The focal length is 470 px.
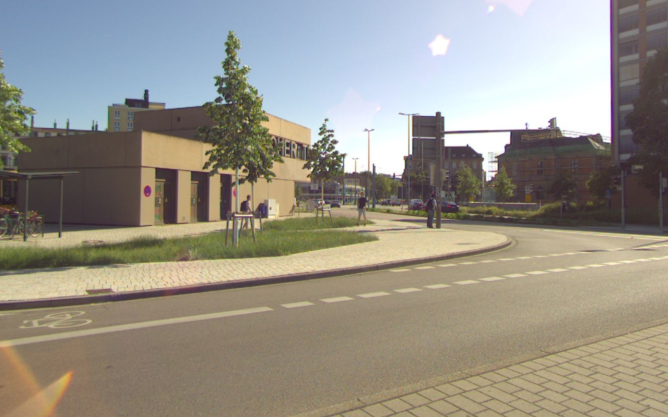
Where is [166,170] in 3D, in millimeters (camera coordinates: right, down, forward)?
(-9058, -1974, 24839)

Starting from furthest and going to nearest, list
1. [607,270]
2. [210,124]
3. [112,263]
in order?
[210,124]
[112,263]
[607,270]

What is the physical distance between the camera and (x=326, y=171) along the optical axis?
1040 inches

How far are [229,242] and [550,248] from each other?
353 inches

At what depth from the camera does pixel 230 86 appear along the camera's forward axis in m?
13.0

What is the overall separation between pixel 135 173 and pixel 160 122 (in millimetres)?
11643

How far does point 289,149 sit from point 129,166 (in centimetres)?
1813

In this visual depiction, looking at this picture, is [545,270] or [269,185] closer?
[545,270]

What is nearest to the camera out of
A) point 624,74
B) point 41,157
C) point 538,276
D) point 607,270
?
point 538,276

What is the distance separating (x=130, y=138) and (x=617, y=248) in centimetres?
2033

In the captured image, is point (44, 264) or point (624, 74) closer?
point (44, 264)

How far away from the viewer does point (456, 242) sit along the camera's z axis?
48.6 ft

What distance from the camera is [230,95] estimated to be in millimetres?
12910

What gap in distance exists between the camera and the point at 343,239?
1612cm

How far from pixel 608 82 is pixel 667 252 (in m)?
75.0

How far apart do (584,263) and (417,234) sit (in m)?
8.33

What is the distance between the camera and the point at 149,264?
9.83 meters

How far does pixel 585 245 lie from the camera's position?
1502 cm

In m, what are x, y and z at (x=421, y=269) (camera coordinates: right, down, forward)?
(1.76, 1.19, 9.93)

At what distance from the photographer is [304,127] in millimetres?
42060

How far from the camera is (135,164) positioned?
22331 mm

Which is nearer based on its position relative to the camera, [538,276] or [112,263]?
[538,276]

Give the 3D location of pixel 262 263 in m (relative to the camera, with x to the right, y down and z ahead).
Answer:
(-1.51, 1.10, 9.89)
